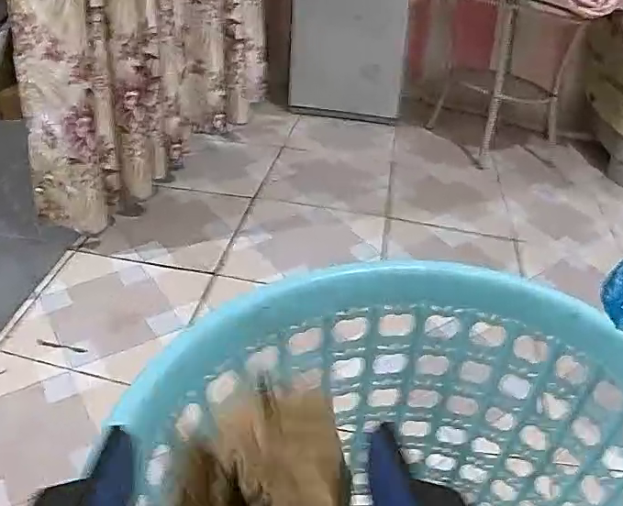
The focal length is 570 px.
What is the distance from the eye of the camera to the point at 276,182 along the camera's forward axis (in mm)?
1384

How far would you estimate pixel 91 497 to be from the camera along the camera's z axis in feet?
0.279

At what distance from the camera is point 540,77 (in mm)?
1794

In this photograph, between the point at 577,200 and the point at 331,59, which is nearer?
the point at 577,200

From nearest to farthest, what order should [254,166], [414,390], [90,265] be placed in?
1. [414,390]
2. [90,265]
3. [254,166]

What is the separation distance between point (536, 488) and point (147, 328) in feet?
2.507

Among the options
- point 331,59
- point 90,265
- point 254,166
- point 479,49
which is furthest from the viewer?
point 479,49

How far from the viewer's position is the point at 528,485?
28.3 cm

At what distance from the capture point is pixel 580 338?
245 mm

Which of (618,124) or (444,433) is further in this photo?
(618,124)

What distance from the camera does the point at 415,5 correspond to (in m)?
1.780

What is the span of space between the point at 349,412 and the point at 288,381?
5.1 centimetres

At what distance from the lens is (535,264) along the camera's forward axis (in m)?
1.186

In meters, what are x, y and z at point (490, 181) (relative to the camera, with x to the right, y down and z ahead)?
(0.488, -0.197, 1.488)

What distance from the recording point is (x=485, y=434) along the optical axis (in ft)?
0.954

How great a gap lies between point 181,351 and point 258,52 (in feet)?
4.752

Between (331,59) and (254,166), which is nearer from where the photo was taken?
(254,166)

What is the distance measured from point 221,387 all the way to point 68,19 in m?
0.826

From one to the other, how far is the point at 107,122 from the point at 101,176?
10.7 centimetres

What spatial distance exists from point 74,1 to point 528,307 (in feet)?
2.846

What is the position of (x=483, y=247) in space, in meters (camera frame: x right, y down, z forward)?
(0.381, -0.017, 1.221)

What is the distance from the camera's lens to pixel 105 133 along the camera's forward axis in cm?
101.1

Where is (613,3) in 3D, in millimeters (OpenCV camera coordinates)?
(745, -614, 1144)
